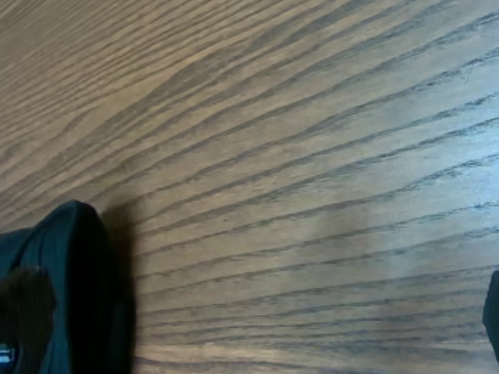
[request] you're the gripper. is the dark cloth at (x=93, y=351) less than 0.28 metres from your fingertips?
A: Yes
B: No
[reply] A: Yes
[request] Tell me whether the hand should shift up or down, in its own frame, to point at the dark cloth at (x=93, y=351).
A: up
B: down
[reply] B: down
